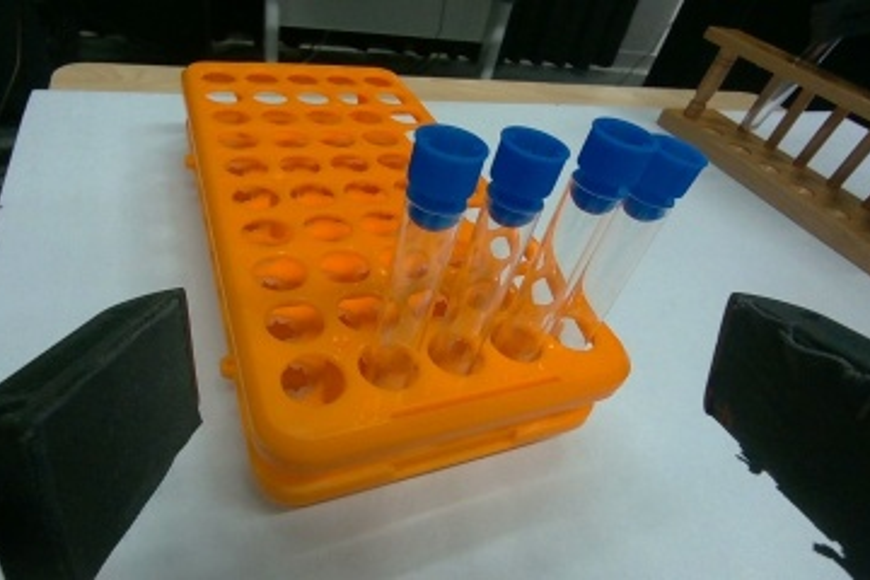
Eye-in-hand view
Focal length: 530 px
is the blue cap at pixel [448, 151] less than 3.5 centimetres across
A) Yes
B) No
A
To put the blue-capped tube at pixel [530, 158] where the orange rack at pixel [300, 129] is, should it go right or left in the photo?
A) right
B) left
B
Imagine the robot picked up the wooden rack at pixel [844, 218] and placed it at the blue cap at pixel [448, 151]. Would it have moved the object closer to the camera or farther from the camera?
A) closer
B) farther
A
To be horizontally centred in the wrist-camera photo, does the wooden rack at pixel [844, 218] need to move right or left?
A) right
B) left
B
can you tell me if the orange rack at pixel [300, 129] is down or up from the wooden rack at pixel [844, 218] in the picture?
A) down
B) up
B
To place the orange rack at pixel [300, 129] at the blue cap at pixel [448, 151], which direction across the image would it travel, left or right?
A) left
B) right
B
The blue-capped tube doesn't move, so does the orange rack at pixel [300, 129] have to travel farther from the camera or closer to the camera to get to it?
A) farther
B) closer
B
